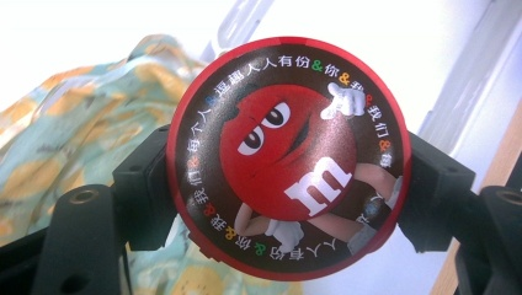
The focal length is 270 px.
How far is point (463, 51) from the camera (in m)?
0.24
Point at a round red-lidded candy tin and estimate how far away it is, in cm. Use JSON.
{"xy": [288, 149], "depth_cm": 7.9}
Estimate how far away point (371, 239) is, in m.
0.08
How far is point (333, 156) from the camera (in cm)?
7.9
